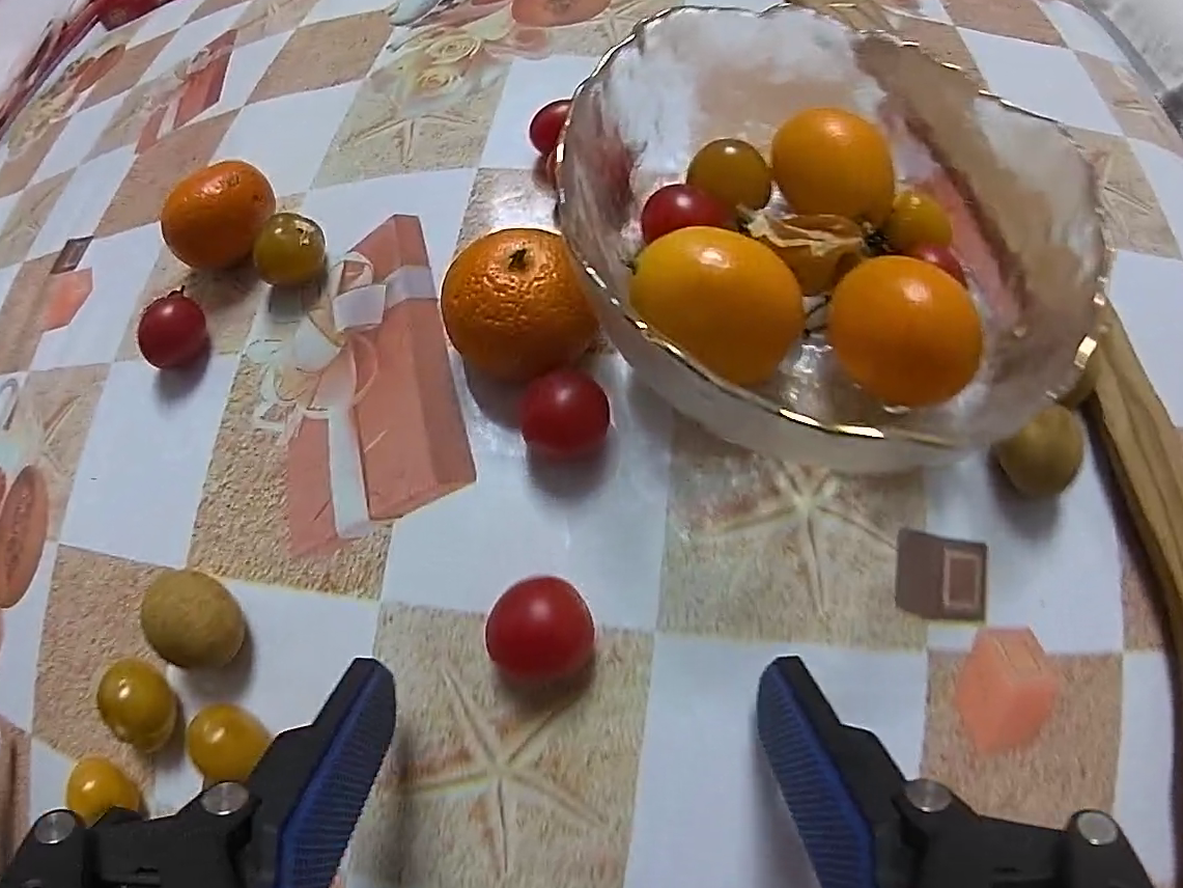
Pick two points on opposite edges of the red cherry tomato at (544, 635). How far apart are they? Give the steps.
Real size ≈ 2.2 cm
Opposite edges: (488, 654), (593, 619)
Apparent size = √((593 - 488)² + (654 - 619)²) = 111 px
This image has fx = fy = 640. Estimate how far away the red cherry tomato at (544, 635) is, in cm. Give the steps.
Distance = focal length · real size / apparent size = 640 · 2.2 / 111 = 12.7 cm
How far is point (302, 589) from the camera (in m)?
0.146
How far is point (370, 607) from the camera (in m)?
0.143
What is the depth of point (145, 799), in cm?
13.4
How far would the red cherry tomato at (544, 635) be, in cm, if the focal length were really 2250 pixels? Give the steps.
Distance = focal length · real size / apparent size = 2250 · 2.2 / 111 = 44.6 cm
